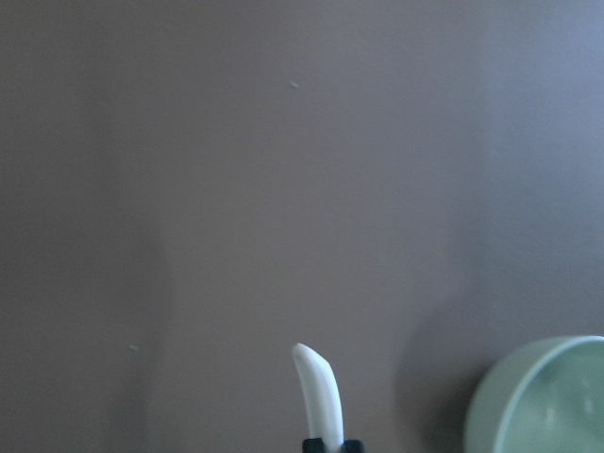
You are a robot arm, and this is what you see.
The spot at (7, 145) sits 218mm from the camera.
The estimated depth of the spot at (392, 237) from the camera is 283mm.
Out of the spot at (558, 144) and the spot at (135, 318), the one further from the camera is the spot at (558, 144).
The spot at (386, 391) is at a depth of 279mm.
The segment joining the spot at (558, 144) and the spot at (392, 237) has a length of 153mm.
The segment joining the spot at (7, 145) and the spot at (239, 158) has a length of 117mm.
